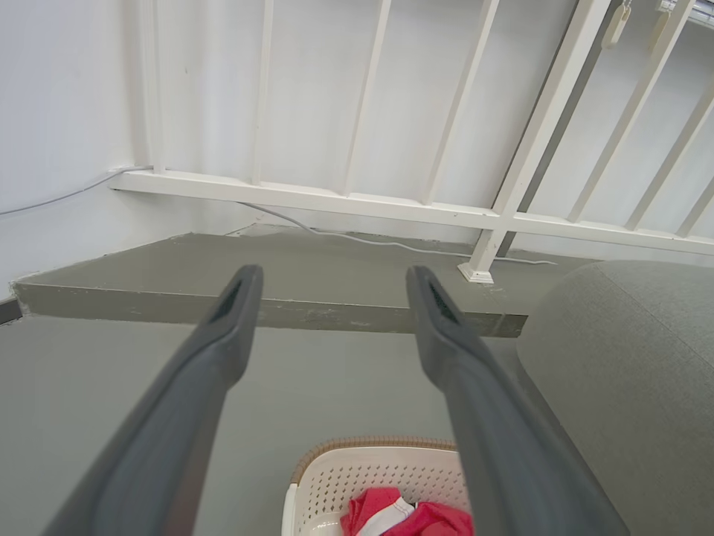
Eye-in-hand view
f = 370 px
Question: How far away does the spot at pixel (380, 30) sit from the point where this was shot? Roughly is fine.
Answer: About 595 mm

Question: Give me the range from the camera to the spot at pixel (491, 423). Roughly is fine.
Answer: About 66 mm

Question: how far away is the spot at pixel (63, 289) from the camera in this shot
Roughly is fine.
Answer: About 604 mm

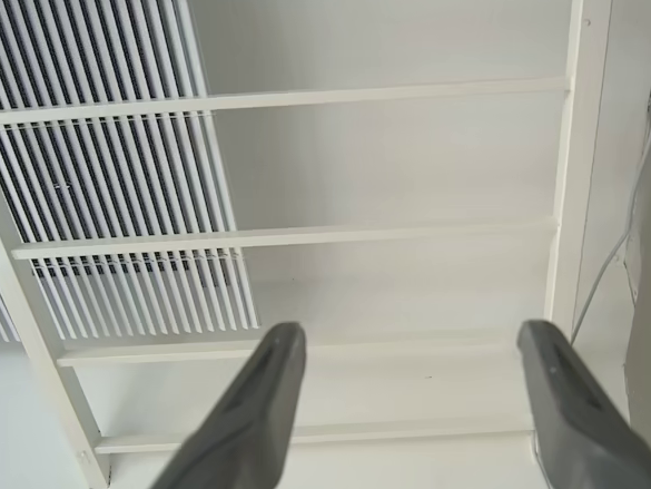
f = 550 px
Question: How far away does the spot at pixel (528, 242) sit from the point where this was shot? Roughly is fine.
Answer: About 992 mm

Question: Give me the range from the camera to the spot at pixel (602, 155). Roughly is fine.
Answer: About 873 mm

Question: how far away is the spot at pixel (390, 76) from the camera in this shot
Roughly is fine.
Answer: About 928 mm

